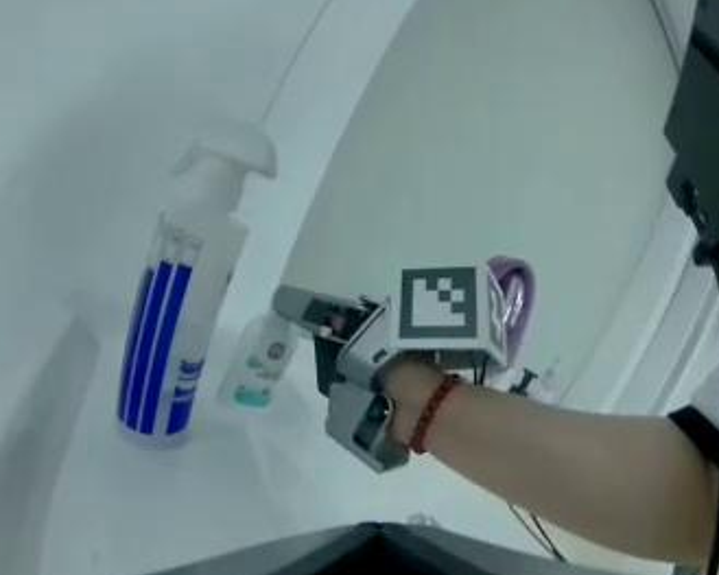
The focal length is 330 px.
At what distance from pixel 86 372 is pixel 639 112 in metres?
1.806

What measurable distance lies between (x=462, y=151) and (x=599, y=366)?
53.04 inches

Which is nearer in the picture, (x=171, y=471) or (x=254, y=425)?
(x=171, y=471)

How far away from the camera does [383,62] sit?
0.606 metres

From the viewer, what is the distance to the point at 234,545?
170 millimetres

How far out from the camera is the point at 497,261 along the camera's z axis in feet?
1.376

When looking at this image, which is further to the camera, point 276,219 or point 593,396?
point 593,396

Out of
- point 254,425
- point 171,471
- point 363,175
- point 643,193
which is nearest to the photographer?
point 171,471

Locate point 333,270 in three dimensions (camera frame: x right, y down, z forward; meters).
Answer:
(-0.053, -0.036, 0.675)

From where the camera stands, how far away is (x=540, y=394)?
2.211 ft

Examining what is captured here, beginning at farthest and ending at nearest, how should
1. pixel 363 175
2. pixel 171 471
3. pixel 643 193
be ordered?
pixel 643 193
pixel 363 175
pixel 171 471

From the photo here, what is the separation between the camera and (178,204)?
20.5cm

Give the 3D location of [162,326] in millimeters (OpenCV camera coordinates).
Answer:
(-131, 22, 203)

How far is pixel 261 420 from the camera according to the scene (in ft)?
1.032

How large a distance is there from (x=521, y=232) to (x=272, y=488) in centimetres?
92.7

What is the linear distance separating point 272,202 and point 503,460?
1.249 feet

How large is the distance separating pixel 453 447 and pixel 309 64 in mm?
452

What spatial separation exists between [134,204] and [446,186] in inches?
24.35

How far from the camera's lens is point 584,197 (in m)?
1.020

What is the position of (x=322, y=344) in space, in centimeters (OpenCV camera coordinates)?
(-3.4, 5.1, 29.5)

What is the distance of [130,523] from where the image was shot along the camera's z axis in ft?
0.488

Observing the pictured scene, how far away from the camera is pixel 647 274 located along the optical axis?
1.356m
